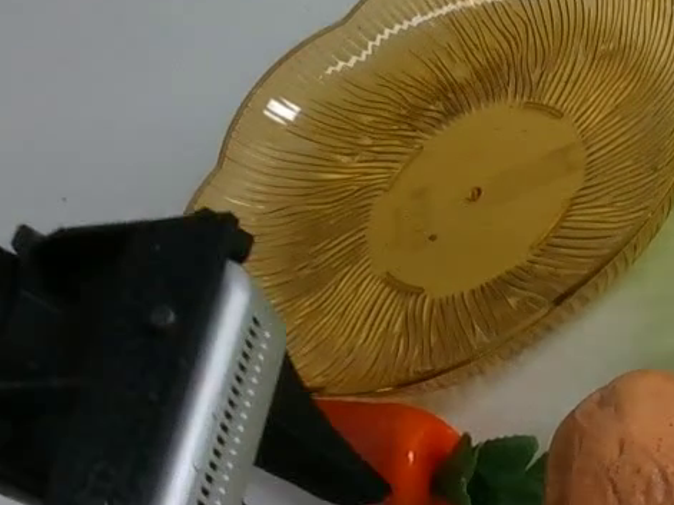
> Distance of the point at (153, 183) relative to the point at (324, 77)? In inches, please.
About 5.3 inches apart.
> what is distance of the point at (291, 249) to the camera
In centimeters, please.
Close to 57.6 centimeters.
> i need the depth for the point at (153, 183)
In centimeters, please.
Looks like 72.3 centimeters.
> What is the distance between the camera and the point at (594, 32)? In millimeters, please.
About 553 millimeters.
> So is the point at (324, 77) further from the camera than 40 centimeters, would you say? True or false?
true
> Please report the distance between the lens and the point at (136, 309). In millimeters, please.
The point at (136, 309) sits about 316 millimeters away.
